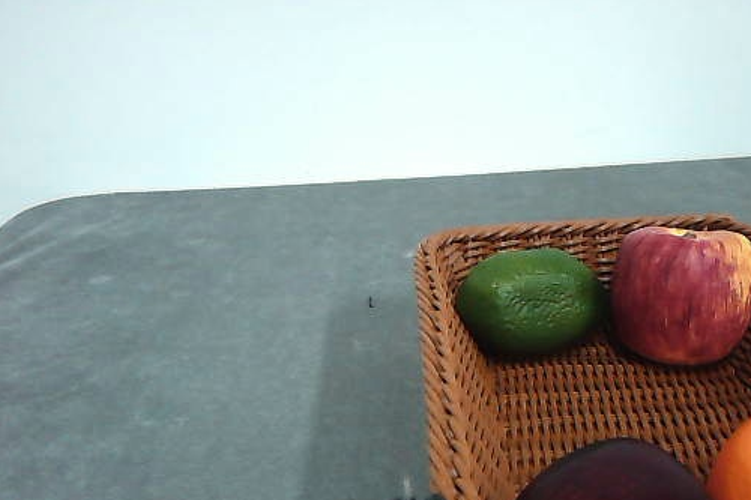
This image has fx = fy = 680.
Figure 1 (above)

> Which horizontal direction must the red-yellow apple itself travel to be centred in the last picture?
left
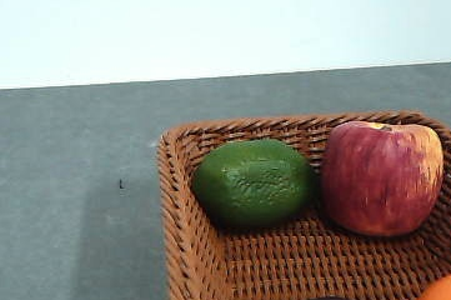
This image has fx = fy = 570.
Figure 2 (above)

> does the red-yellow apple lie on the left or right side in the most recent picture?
right
